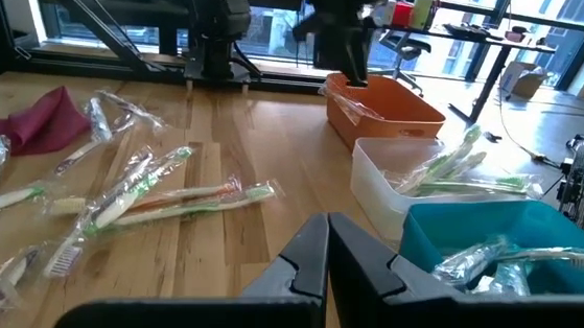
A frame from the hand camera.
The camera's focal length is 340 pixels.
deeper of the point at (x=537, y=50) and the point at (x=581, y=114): The point at (x=581, y=114).
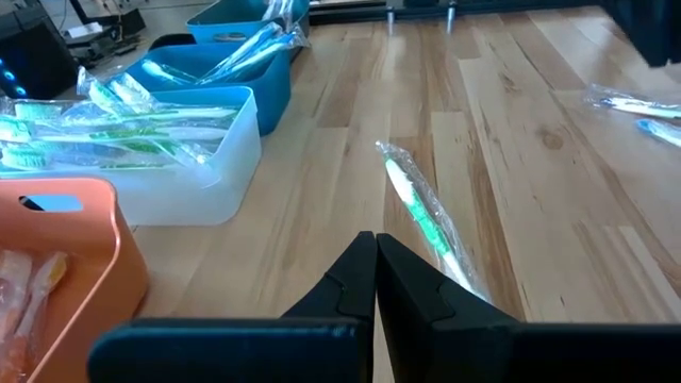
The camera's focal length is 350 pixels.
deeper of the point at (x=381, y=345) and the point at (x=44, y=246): The point at (x=44, y=246).
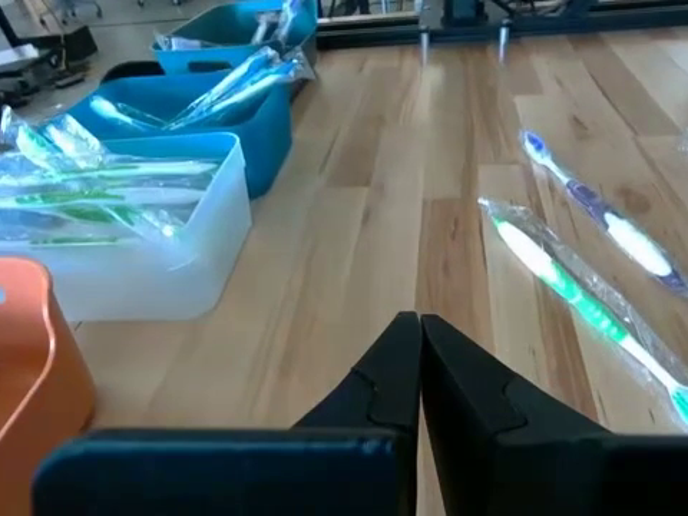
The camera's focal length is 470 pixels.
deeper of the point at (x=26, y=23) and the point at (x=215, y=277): The point at (x=26, y=23).
